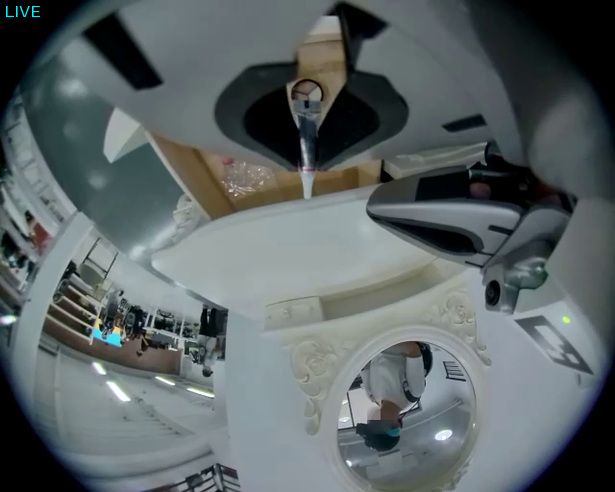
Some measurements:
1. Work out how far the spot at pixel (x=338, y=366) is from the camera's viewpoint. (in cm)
35
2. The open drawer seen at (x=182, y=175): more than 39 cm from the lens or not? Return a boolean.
false
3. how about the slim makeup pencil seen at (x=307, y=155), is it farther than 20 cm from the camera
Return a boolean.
false
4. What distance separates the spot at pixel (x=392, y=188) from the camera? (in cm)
10
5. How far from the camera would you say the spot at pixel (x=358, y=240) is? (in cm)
24
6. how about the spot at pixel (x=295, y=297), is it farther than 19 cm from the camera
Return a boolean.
true
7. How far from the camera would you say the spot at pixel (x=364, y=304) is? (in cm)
44
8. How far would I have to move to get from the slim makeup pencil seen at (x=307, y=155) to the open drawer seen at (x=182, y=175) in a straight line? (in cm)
21
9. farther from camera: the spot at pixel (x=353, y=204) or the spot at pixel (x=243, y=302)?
spot at pixel (x=243, y=302)
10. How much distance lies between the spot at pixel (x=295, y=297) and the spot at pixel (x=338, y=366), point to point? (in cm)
26
